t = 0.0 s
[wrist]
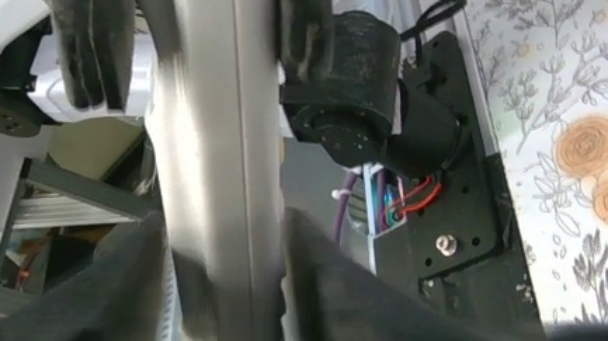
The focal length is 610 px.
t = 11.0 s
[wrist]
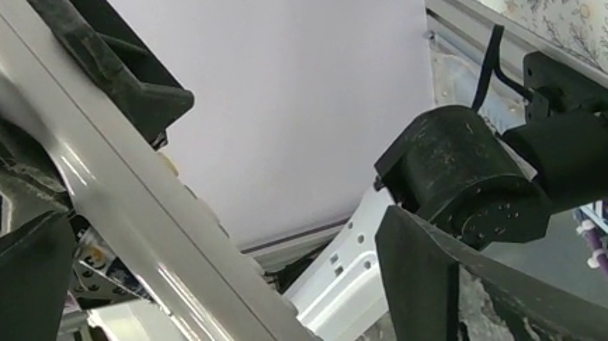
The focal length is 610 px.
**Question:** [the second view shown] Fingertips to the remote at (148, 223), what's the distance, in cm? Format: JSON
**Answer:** {"result_cm": 3.0}

